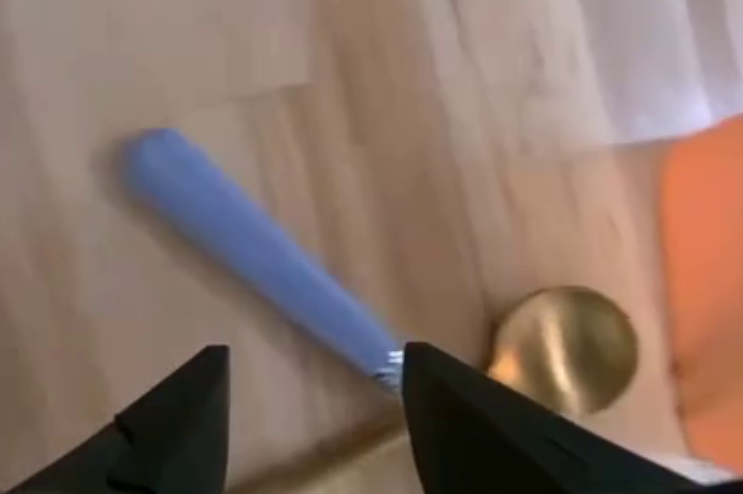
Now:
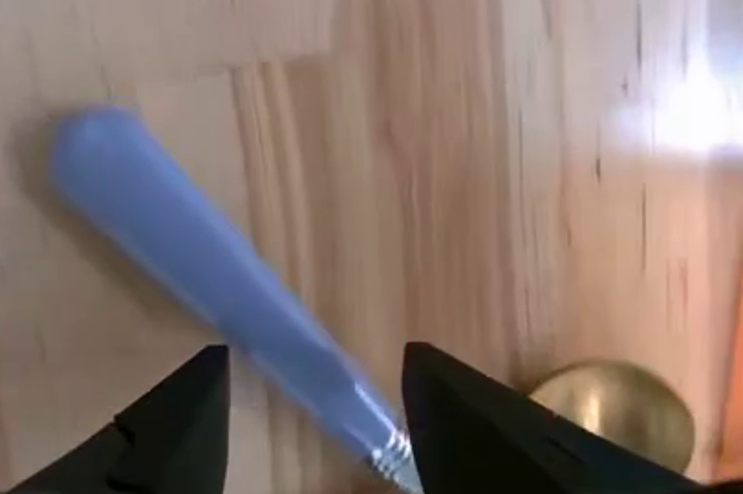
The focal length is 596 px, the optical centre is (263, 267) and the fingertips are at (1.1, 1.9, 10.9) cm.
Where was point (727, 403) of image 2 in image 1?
[669, 321]
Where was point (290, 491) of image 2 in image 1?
[321, 411]
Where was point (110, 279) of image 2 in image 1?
[172, 255]
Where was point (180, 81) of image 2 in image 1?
[207, 109]
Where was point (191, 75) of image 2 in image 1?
[215, 104]
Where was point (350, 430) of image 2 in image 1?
[363, 351]
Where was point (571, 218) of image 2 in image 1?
[510, 182]
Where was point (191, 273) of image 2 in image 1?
[230, 240]
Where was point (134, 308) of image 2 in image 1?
[191, 276]
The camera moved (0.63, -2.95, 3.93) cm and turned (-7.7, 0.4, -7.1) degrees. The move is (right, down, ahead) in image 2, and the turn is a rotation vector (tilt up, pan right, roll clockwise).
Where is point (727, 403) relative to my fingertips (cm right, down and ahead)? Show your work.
In image 1: (669, 321)
Lens distortion: small
With the camera's turn undone = (669, 321) rotated by (7.7, -0.4, 7.1) degrees = (655, 290)
Shift in y = 290 − 403 = -113 px
Pixels from centre = 290 − 267 = 23 px
Depth = (focal length × move down − pixels from centre × move ahead) ÷ shift = (596 × (-2.95) − 23 × 3.93) ÷ (-113) = (-1758.2 − 90.39) ÷ (-113) = -1848.59 ÷ (-113) = 16.4 cm
Right of the camera = (x − centre x) × depth ÷ focal length = (727 − 263) × 16.4 ÷ 596 = 12.8 cm
Down from the camera = (y − centre y) × depth ÷ focal length = (403 − 267) × 16.4 ÷ 596 = 3.7 cm
From the fingertips = (right, down, depth) − fingertips = (12.8, 3.7, 16.4) − (1.1, 1.9, 10.9) = (11.7, 1.8, 5.5) cm
Between the fingers? no
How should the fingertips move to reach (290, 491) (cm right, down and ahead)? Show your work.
In image 1: (321, 411)
Lens distortion: small
With the camera's turn undone = (321, 411) rotated by (7.7, -0.4, 7.1) degrees = (303, 334)
Shift in y = 334 − 491 = -157 px
Pixels from centre = 334 − 267 = 67 px
Depth = (focal length × move down − pixels from centre × move ahead) ÷ shift = (596 × (-2.95) − 67 × 3.93) ÷ (-157) = (-1758.2 − 263.31) ÷ (-157) = -2021.51 ÷ (-157) = 12.9 cm
Right of the camera = (x − centre x) × depth ÷ focal length = (290 − 263) × 12.9 ÷ 596 = 0.6 cm
Down from the camera = (y − centre y) × depth ÷ focal length = (491 − 267) × 12.9 ÷ 596 = 4.8 cm
From the fingertips = (right, down, depth) − fingertips = (0.6, 4.8, 12.9) − (1.1, 1.9, 10.9) = (-0.5, 2.9, 2.0) cm
Between the fingers? no
